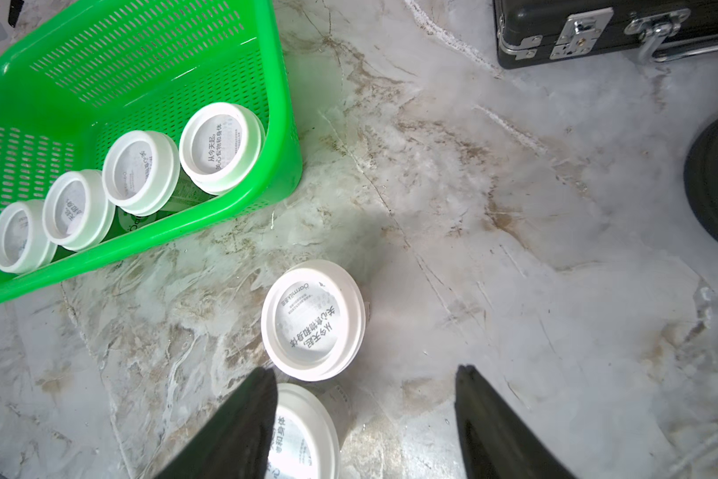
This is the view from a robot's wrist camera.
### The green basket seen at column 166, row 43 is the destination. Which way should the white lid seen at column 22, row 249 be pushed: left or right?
right

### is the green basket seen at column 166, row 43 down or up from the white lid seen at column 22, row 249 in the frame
up

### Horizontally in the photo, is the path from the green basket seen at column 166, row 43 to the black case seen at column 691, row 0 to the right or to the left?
right

